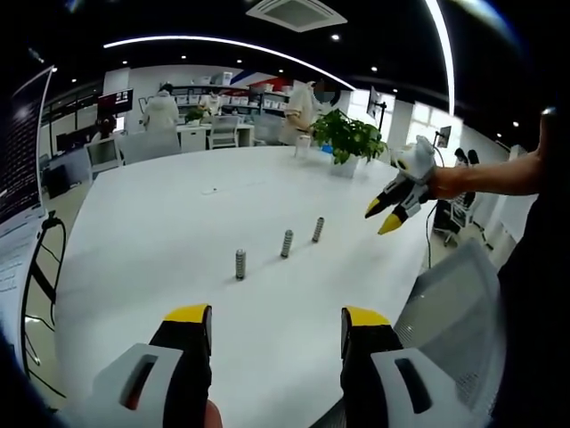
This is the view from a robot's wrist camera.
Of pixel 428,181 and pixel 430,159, pixel 428,181 is lower.
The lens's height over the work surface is 24.4 cm.
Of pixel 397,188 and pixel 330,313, pixel 330,313 is lower.
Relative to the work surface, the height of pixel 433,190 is 19.1 cm.
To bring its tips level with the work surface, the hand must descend 13.5 cm.
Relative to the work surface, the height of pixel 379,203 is 11.8 cm.
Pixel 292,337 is 0.0 cm above the work surface.
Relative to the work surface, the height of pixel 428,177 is 21.2 cm.
